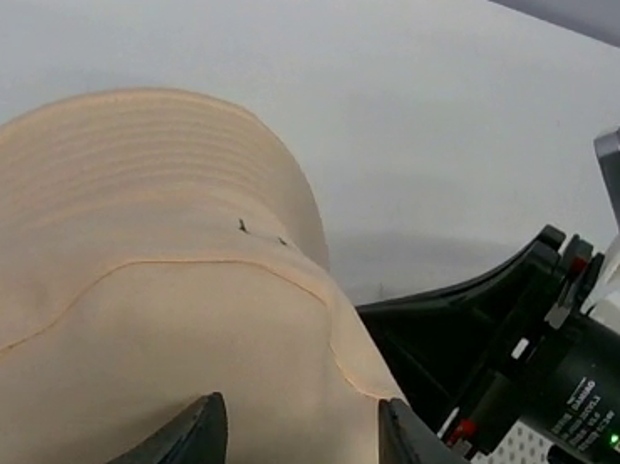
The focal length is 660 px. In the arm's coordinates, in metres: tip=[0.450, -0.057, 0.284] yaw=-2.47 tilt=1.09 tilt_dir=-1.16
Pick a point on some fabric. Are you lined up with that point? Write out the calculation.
Fabric: pixel (113, 265)
Spot straight below the gripper: (281, 409)
Gap right in the image ≈ -0.042 m
Gap up in the image ≈ 0.029 m
Image right, in the arm's axes = (cos(yaw), sin(yaw)) = (cos(-2.47), sin(-2.47)) = (-0.783, -0.622)
Image up, in the arm's axes = (-sin(yaw), cos(yaw)) = (0.622, -0.783)
Move = gap right × image right + gap up × image up = -0.042 × (-0.783, -0.622) + 0.029 × (0.622, -0.783) = (0.051, 0.003) m
Goal = tip + move = (0.450, -0.057) + (0.051, 0.003) = (0.501, -0.054) m
Length of the move = √(0.051² + 0.003²) = 0.051 m
Lined up (within 0.02 m)? 0.051 ≥ 0.02, so no
